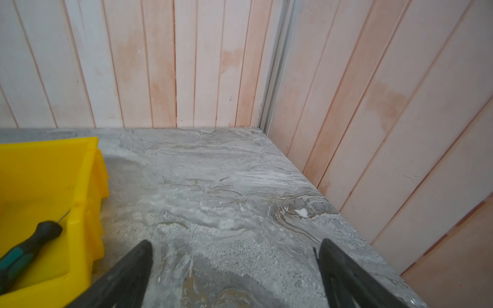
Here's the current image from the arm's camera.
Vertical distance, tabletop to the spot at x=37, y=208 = 0 millimetres
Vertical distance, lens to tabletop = 209 millimetres
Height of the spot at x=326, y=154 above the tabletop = 34 millimetres
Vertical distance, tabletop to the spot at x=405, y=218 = 31 millimetres
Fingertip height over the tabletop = 119 millimetres
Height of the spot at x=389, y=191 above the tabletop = 50 millimetres
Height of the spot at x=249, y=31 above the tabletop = 236 millimetres
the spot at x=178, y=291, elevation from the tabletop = 0 millimetres
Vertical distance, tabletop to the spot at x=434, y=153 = 126 millimetres
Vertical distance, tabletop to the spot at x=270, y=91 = 102 millimetres
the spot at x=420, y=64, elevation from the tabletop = 219 millimetres
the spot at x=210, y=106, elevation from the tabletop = 43 millimetres
